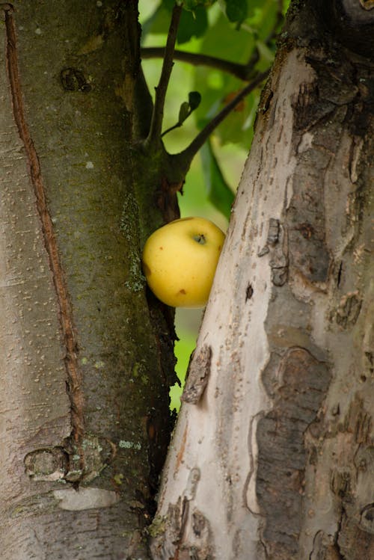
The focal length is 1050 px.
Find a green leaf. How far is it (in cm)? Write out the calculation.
Pixel: (215, 182)
Edges: (204, 143), (228, 219)
Size in pixels = sqrt((228 - 204)^2 + (219 - 143)^2) = 80 px
Actual size: about 8.4 cm
Distance from the camera = focal length * actual size / size in pixels = 1050 * 8.4 / 80 = 110.2 cm
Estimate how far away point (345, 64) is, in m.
0.710
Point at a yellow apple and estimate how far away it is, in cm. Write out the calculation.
Pixel: (182, 261)
Edges: (168, 304), (197, 217)
Size in pixels = sqrt((197 - 168)^2 + (304 - 217)^2) = 92 px
Actual size: about 6.8 cm
Distance from the camera = focal length * actual size / size in pixels = 1050 * 6.8 / 92 = 77.6 cm
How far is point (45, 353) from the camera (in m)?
0.726
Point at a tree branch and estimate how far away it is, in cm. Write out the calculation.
Pixel: (164, 76)
Edges: (152, 142), (177, 6)
Size in pixels = sqrt((177 - 152)^2 + (142 - 6)^2) = 138 px
Actual size: about 10.9 cm
Distance from the camera = focal length * actual size / size in pixels = 1050 * 10.9 / 138 = 82.9 cm
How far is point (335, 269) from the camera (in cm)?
68.4
